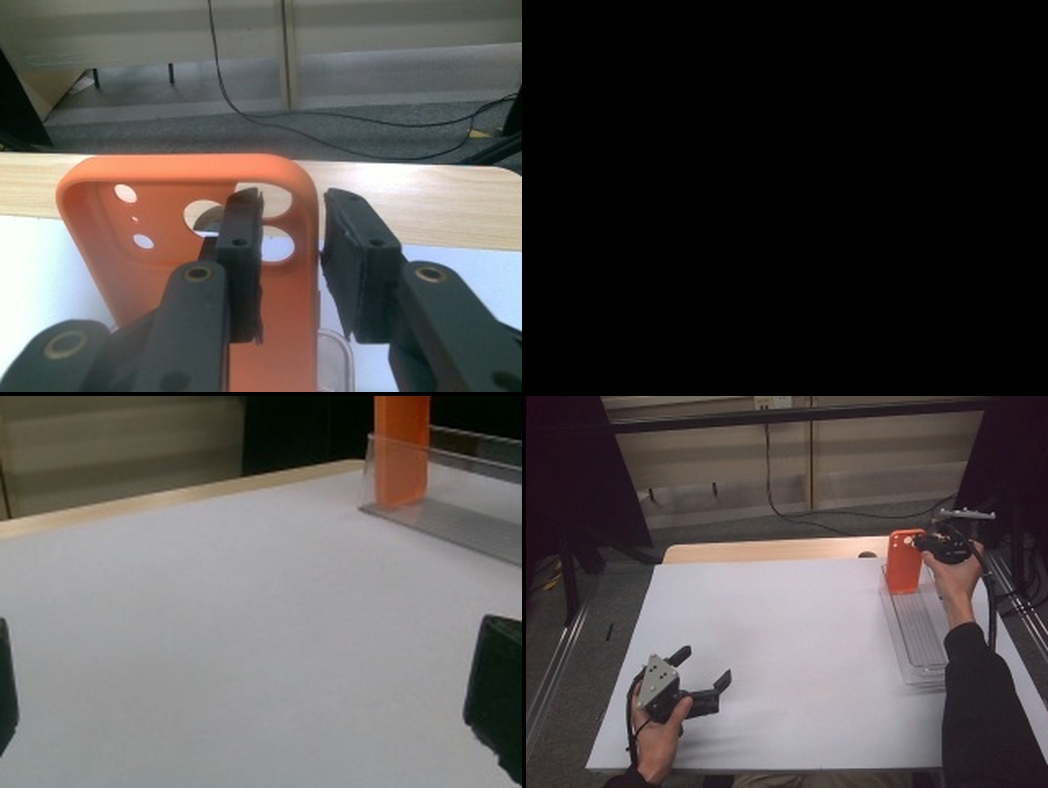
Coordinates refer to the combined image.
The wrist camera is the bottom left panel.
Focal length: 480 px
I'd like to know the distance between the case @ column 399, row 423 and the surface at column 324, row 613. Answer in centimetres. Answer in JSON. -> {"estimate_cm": 25.3}
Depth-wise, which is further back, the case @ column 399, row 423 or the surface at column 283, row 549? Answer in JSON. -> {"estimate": "case @ column 399, row 423"}
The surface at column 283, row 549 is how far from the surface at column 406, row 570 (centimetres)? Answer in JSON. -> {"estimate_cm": 9.7}
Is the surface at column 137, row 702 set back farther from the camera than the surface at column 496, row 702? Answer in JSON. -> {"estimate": true}
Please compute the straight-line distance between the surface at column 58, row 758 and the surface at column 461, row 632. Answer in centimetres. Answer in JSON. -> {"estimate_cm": 24.6}
